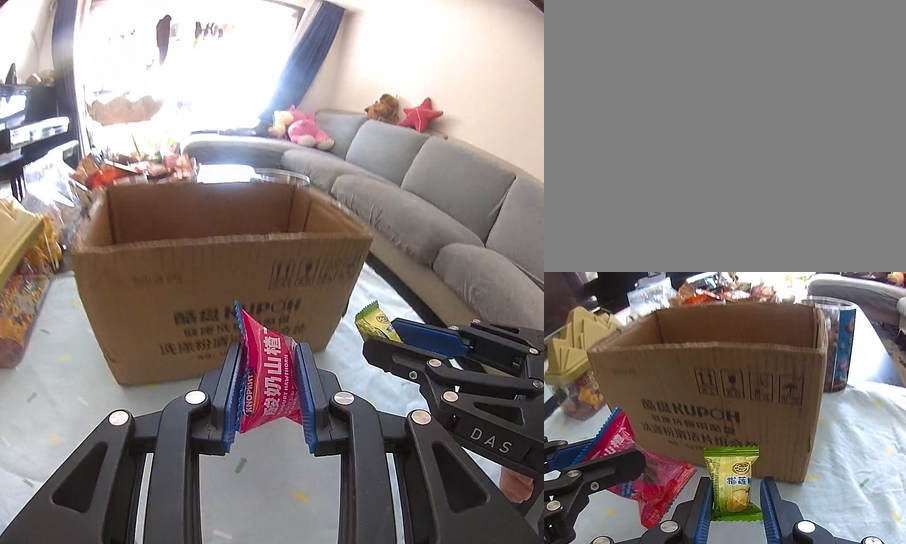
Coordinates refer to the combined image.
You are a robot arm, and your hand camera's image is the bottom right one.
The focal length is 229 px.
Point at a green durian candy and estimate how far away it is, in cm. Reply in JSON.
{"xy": [735, 485], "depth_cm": 11.5}
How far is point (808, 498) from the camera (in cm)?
21.6
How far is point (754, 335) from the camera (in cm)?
27.9
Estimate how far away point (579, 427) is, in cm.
34.5
